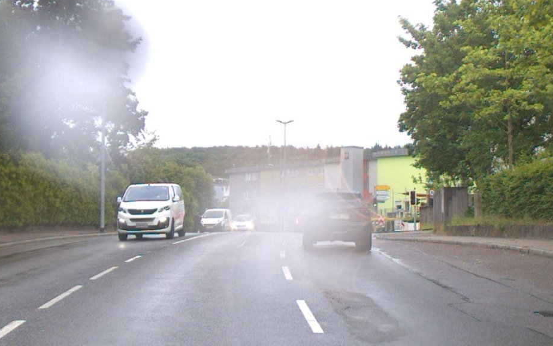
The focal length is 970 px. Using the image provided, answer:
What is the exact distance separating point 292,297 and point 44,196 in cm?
3024

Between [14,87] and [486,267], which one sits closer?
[486,267]

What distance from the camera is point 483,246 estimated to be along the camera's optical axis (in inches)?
1064

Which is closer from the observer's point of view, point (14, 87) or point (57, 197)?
point (14, 87)

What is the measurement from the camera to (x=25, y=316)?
11019mm

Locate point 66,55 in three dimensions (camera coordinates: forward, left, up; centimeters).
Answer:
(4877, 1063, 567)

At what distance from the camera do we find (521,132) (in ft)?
135

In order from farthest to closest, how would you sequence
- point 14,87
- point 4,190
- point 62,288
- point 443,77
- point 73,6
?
point 73,6, point 443,77, point 4,190, point 14,87, point 62,288

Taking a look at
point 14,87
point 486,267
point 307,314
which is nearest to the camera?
point 307,314

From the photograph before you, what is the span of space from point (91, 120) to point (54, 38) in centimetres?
468

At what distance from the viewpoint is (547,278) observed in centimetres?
1684

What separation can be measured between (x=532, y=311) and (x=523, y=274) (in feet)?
17.1

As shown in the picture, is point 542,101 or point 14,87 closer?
point 14,87

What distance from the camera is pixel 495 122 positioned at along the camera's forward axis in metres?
38.8

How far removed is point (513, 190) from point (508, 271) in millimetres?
13837

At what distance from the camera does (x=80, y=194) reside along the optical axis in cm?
4761

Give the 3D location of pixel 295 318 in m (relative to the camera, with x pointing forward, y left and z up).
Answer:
(11.12, -0.22, -1.58)

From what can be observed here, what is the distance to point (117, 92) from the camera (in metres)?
52.6

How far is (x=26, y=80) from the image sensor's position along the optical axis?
27.1 meters

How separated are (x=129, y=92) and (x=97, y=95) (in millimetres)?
2350

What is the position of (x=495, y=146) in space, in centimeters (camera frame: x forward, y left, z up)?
(4156, -933, 111)

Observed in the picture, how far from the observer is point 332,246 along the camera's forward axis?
2707 cm

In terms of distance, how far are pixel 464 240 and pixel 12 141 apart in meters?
13.9
